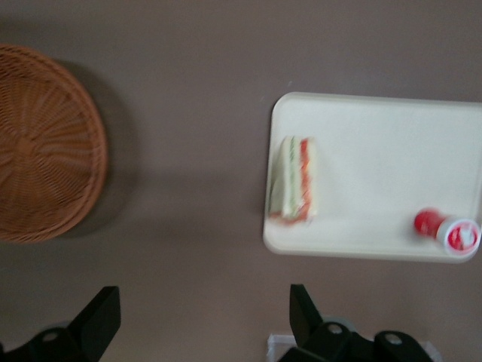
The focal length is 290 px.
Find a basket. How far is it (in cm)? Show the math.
Position in the image: (53, 135)
Edges: (53, 61), (53, 237)
Size in the image = 237 - 61 = 176 px
True size ~ 26.3 cm
Distance = focal length * true size / size in the image = 290 * 26.3 / 176 = 43.3 cm
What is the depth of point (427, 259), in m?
0.514
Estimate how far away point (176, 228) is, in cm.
51.0
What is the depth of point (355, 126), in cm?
47.7
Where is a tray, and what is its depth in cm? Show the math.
Position in the image: (397, 157)
Edges: (370, 257), (379, 98)
Size in the image = sqrt((379 - 370)**2 + (257 - 98)**2) = 159 px
True size ~ 27.2 cm
Distance = focal length * true size / size in the image = 290 * 27.2 / 159 = 49.6 cm
